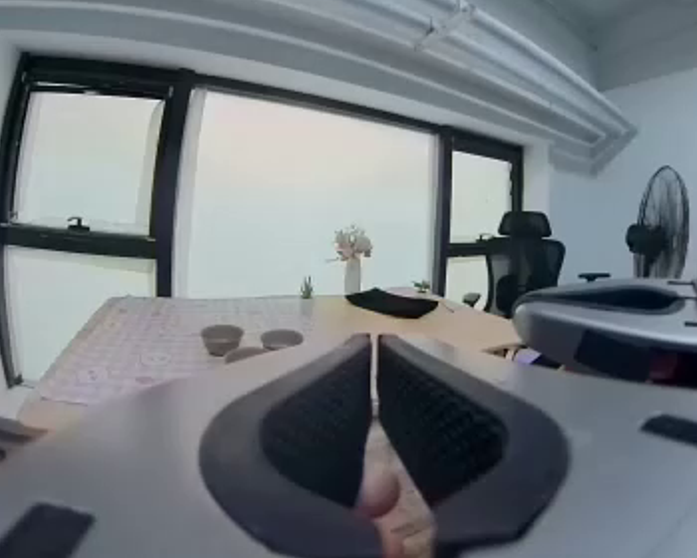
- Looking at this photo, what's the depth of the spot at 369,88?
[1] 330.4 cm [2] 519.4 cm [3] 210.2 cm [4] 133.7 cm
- 4
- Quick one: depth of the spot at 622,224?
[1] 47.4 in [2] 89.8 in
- 2
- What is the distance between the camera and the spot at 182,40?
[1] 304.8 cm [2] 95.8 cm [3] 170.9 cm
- 2
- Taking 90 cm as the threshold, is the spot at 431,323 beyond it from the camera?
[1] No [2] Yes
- 2
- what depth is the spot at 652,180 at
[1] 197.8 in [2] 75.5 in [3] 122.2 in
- 2
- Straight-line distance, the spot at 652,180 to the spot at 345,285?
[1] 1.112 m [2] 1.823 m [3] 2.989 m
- 3
